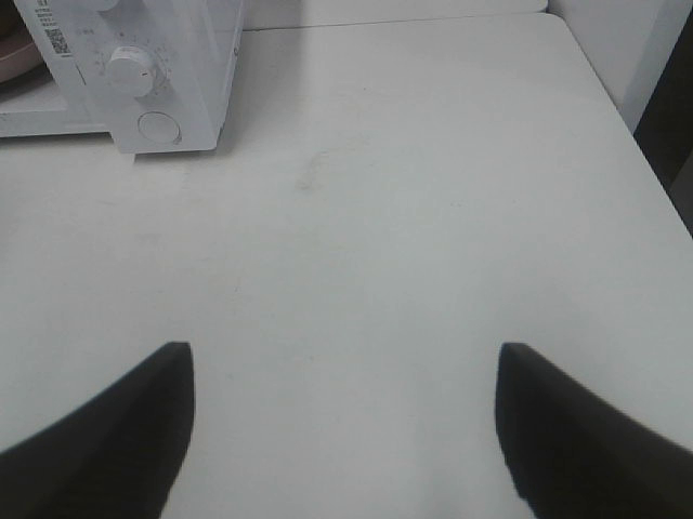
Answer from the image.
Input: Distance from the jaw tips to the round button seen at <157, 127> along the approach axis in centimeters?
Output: about 40.0 centimetres
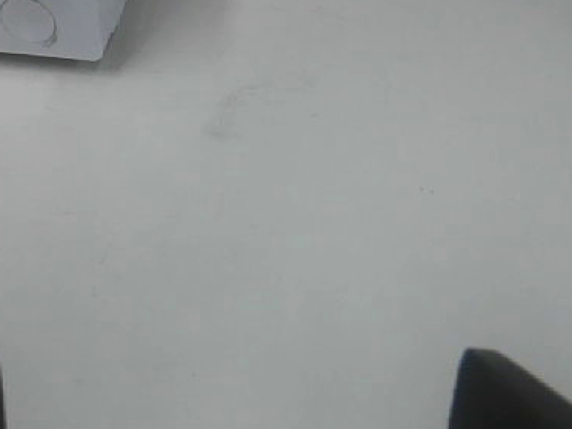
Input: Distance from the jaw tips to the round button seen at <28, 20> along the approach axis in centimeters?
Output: about 41.1 centimetres
